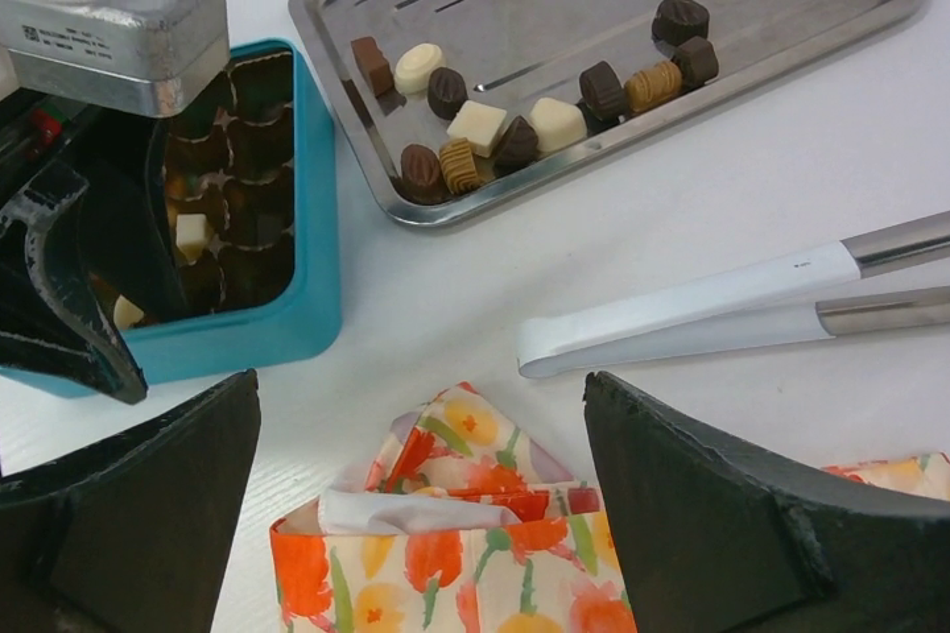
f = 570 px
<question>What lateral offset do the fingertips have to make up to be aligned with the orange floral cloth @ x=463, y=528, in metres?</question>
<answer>0.016 metres right</answer>
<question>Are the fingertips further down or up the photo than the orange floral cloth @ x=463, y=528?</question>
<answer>up</answer>
